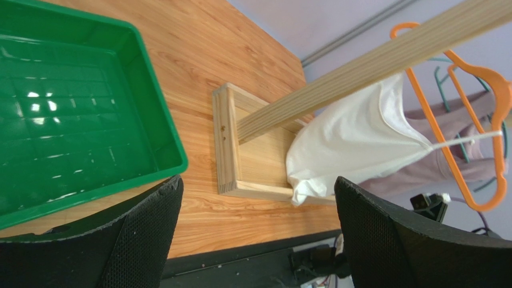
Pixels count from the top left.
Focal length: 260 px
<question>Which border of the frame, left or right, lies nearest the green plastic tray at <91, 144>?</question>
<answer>left</answer>
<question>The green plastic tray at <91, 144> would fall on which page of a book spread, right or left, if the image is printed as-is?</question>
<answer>left</answer>
